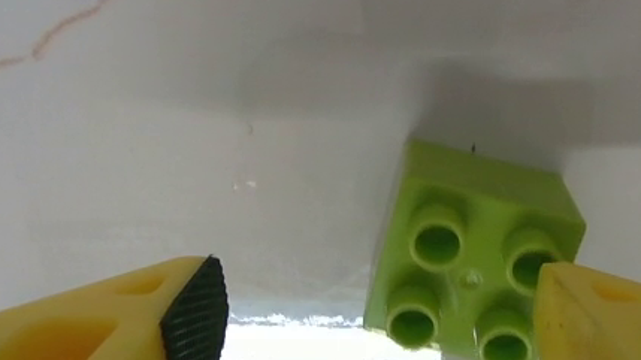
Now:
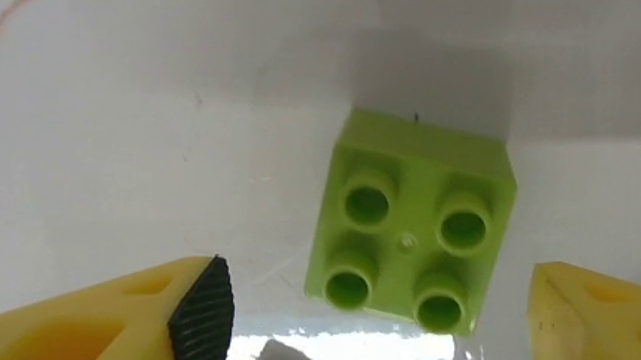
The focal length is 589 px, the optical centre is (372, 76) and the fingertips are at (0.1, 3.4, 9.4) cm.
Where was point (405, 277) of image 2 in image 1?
[470, 313]
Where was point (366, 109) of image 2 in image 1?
[425, 140]
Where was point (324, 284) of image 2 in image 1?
[389, 321]
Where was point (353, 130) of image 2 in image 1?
[419, 164]
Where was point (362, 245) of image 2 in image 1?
[428, 282]
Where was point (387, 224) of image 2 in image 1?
[456, 263]
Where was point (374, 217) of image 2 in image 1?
[444, 256]
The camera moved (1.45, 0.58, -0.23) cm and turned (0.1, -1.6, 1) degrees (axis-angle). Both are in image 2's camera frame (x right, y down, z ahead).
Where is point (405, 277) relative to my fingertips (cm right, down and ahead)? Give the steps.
In image 1: (470, 313)
Lens distortion: small
Corrected for the turn = (470, 313) rotated by (-0.1, 1.6, -1) degrees = (491, 314)
Parallax in x = 491 − 405 = 86 px
Pixels from centre = 491 − 372 = 119 px
Depth = (focal length × move right − pixels from centre × move ahead) / parallax = (589 × 1.45 − 119 × (-0.23)) / 86 = (854.05 − (-27.37)) / 86 = 881.42 / 86 = 10.2 cm
Right of the camera = (x − centre x) × depth / focal length = (405 − 372) × 10.2 / 589 = 0.6 cm
Down from the camera = (y − centre y) × depth / focal length = (277 − 76) × 10.2 / 589 = 3.5 cm
Offset = (right, down, depth) − fingertips = (0.6, 3.5, 10.2) − (0.1, 3.4, 9.4) = (0.5, 0.1, 0.8) cm
Between the fingers? maybe
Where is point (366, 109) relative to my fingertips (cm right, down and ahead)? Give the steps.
In image 1: (425, 140)
Lens distortion: small
Corrected for the turn = (425, 140) rotated by (-0.1, 1.6, -1) degrees = (443, 140)
Parallax in x = 443 − 366 = 77 px
Pixels from centre = 443 − 372 = 71 px
Depth = (focal length × move right − pixels from centre × move ahead) / parallax = (589 × 1.45 − 71 × (-0.23)) / 77 = (854.05 − (-16.33)) / 77 = 870.38 / 77 = 11.3 cm
Right of the camera = (x − centre x) × depth / focal length = (366 − 372) × 11.3 / 589 = -0.1 cm
Down from the camera = (y − centre y) × depth / focal length = (109 − 76) × 11.3 / 589 = 0.6 cm
Offset = (right, down, depth) − fingertips = (-0.1, 0.6, 11.3) − (0.1, 3.4, 9.4) = (-0.2, -2.8, 1.9) cm
Between the fingers? no
